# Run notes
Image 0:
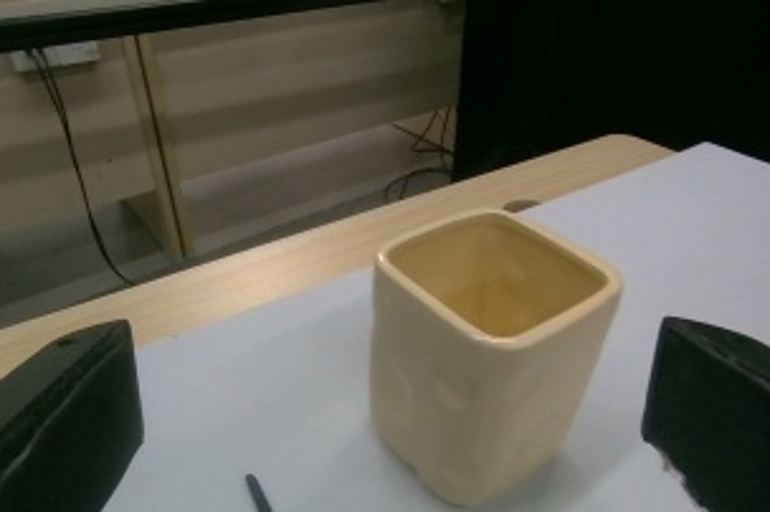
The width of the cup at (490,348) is 104 millimetres.
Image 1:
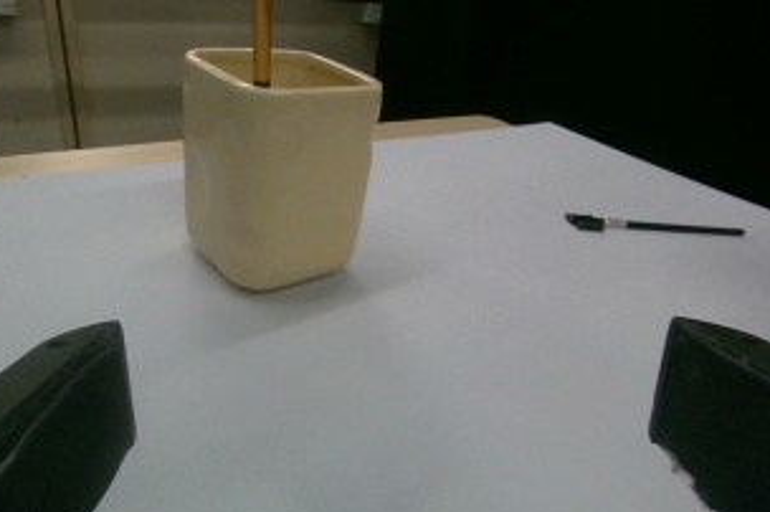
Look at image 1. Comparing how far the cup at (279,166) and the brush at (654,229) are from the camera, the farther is the brush.
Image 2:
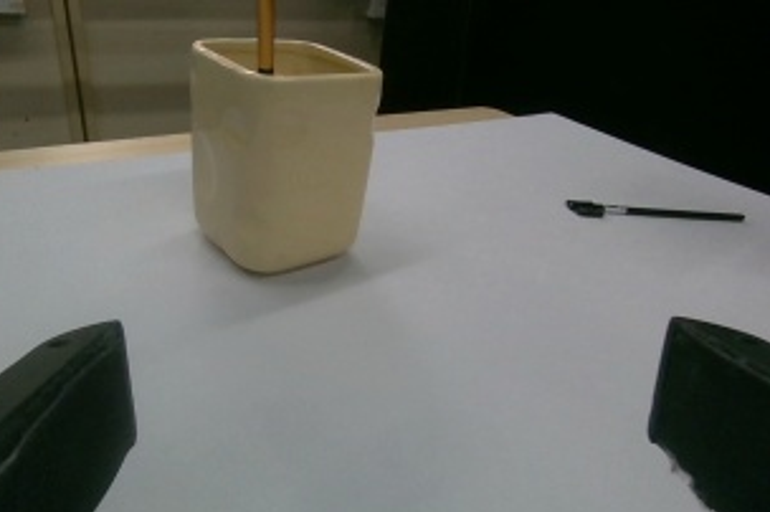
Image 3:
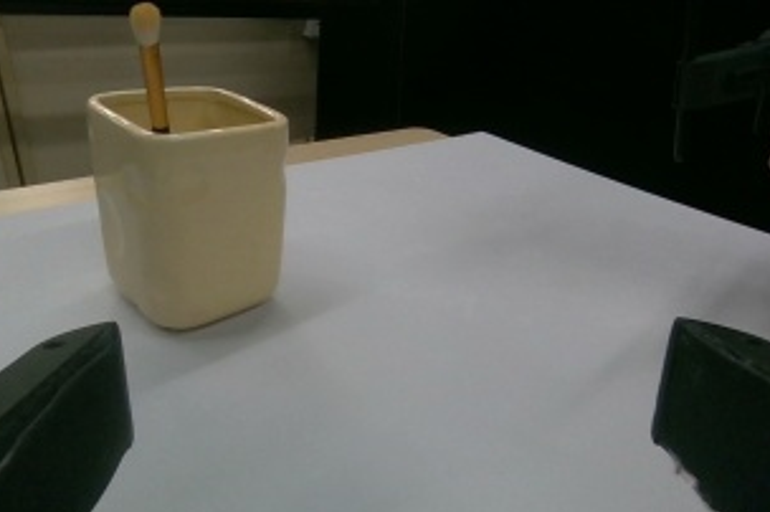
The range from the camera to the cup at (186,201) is 255 millimetres.
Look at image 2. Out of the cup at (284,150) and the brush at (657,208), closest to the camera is the cup.
